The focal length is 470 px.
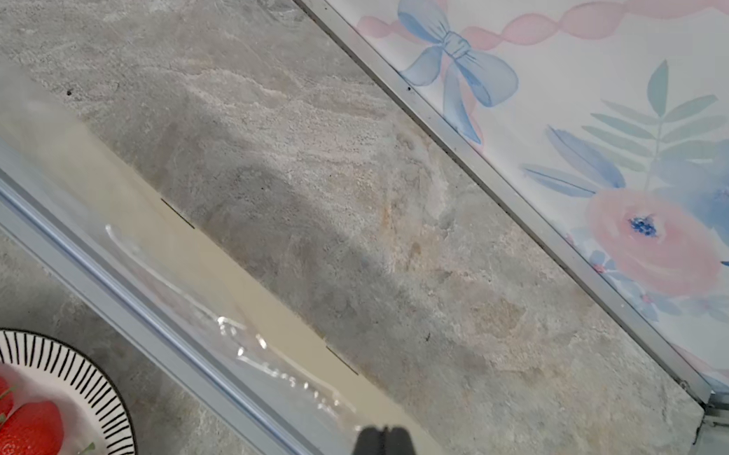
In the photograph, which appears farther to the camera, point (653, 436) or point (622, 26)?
point (653, 436)

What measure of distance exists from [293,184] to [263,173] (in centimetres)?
3.0

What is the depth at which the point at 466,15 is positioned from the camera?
423 mm

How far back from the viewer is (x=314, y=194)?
0.466 meters

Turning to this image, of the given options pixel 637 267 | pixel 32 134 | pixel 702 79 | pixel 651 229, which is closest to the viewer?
pixel 702 79

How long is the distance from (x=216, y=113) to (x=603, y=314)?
0.468 m

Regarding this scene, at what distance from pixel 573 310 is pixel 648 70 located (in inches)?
10.53

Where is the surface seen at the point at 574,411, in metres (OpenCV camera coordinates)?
(0.222, 0.179, 0.500)

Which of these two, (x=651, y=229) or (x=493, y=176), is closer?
(x=651, y=229)

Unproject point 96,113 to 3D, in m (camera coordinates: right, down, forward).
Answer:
(-0.235, -0.096, 0.426)

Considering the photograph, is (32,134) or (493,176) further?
(493,176)

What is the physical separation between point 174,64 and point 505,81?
32.1 cm

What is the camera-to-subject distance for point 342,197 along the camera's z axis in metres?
0.473

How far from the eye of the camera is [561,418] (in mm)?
494

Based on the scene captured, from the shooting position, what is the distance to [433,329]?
47.3 centimetres

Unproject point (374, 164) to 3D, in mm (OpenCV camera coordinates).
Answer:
(11, -63, 490)

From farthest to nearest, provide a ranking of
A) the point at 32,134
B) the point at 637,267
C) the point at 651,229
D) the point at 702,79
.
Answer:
the point at 637,267
the point at 651,229
the point at 32,134
the point at 702,79

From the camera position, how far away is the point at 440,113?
53.8cm

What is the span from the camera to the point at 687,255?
0.455 m

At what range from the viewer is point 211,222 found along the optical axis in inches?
17.14

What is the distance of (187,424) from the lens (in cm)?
40.1

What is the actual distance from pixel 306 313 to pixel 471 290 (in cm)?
17.3

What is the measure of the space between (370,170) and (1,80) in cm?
32.8
